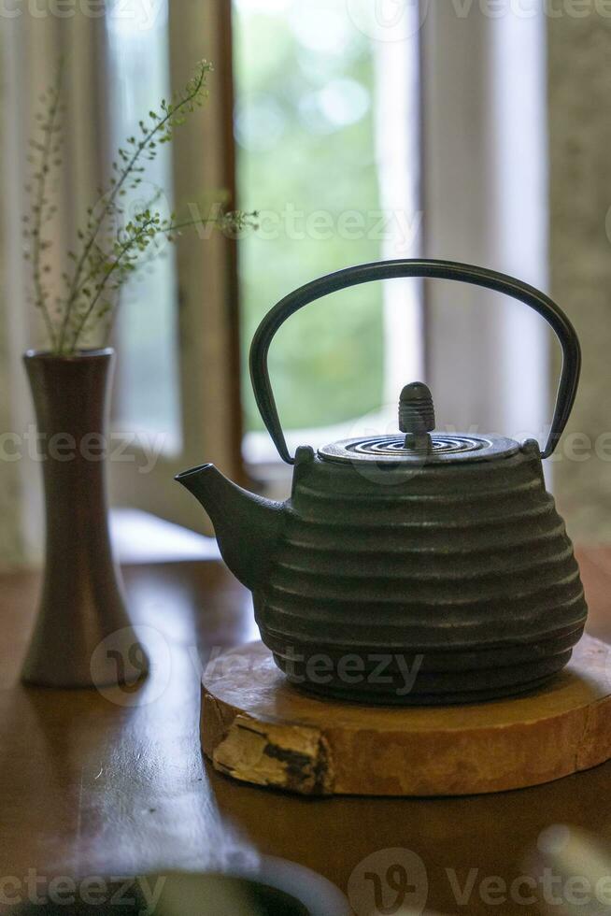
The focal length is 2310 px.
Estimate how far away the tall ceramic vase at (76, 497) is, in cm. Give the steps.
Edge pixels: (85, 351), (85, 688)
Physical span ~ 16.0 cm
Apparent span = 688 - 351 = 337 px
Distance from the camera = focal length * physical span / apparent span = 2310 * 16.0 / 337 = 109.7 cm
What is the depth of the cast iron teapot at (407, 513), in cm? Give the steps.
Edge pixels: (379, 262), (379, 706)
Physical span ~ 18.4 cm
Apparent span = 706 - 262 = 444 px
Distance from the camera = focal length * physical span / apparent span = 2310 * 18.4 / 444 = 95.7 cm
